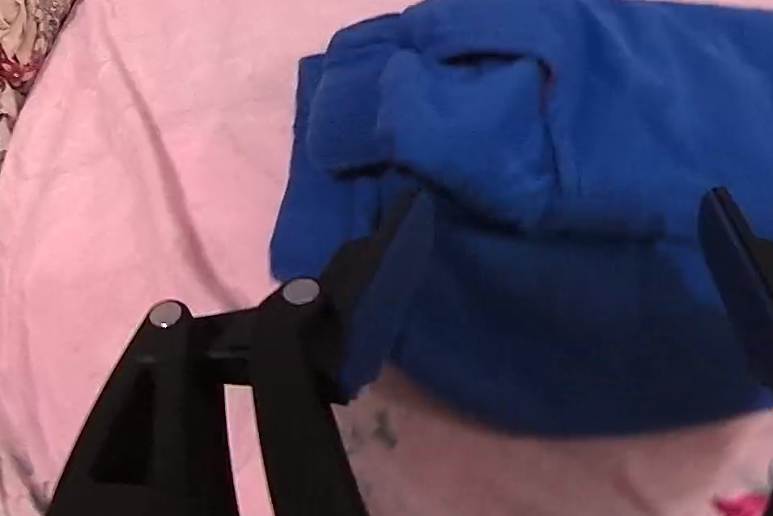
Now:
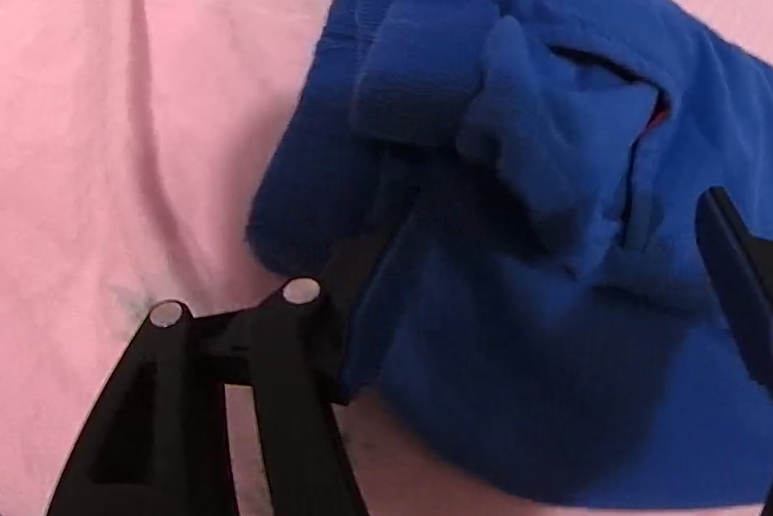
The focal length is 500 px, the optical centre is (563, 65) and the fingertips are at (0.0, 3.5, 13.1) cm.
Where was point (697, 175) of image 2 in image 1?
[609, 116]
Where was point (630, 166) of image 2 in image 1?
[546, 127]
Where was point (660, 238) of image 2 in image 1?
[593, 179]
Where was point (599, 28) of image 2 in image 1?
[478, 32]
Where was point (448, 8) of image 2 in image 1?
[362, 62]
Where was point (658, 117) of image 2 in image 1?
[550, 80]
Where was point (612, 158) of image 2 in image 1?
[522, 125]
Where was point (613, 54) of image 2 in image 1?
[491, 47]
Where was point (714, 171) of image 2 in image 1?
[624, 107]
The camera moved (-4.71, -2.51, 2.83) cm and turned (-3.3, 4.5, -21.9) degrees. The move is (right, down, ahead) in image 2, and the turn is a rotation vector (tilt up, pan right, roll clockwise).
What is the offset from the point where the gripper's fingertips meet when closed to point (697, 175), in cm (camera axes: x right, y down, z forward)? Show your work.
Same point in image 1: (609, 116)
Lens distortion: small
Corrected for the turn = (609, 116) rotated by (3.3, -4.5, 21.9) degrees = (554, 94)
Disparity in x = 554 - 697 = -143 px
Pixels from centre = 554 - 563 = -9 px
Depth = (focal length × move right - pixels from centre × move ahead) / disparity = (500 × (-4.71) - (-9) × 2.83) / (-143) = (-2355 - (-25.47)) / (-143) = -2329.53 / (-143) = 16.3 cm
Right of the camera ≈ 4.6 cm
Down from the camera ≈ 3.7 cm
From the fingertips = (right, down, depth) - fingertips = (4.6, 3.7, 16.3) - (0.0, 3.5, 13.1) = (4.6, 0.2, 3.2) cm
Between the fingers? no
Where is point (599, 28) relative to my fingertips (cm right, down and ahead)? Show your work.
Same point in image 1: (478, 32)
Lens distortion: small
Corrected for the turn = (478, 32) rotated by (3.3, -4.5, 21.9) degrees = (462, -35)
Disparity in x = 462 - 599 = -137 px
Pixels from centre = 462 - 563 = -101 px
Depth = (focal length × move right - pixels from centre × move ahead) / disparity = (500 × (-4.71) - (-101) × 2.83) / (-137) = (-2355 - (-285.83)) / (-137) = -2069.17 / (-137) = 15.1 cm
Right of the camera = (x - centre x) × depth / focal length = (599 - 563) × 15.1 / 500 = 1.1 cm
Down from the camera = (y - centre y) × depth / focal length = (28 - 65) × 15.1 / 500 = -1.1 cm
From the fingertips = (right, down, depth) - fingertips = (1.1, -1.1, 15.1) - (0.0, 3.5, 13.1) = (1.1, -4.6, 2.0) cm
Between the fingers? no
